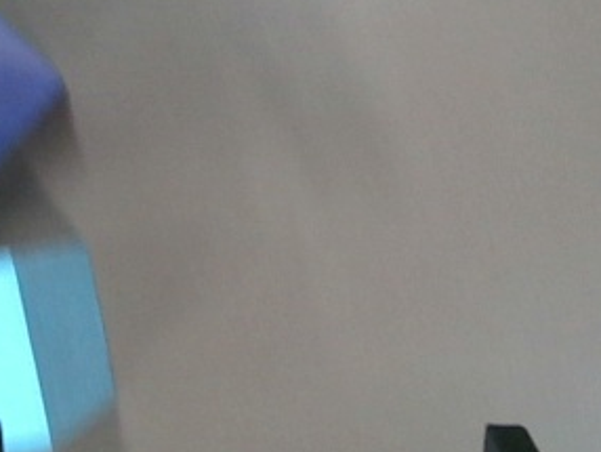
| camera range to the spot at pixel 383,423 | 31 cm |
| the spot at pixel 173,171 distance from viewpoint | 31 cm |
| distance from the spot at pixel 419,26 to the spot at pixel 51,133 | 15 cm |
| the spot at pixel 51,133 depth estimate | 31 cm |
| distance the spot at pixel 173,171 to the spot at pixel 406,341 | 11 cm |
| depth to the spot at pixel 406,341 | 30 cm |
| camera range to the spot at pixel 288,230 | 31 cm |
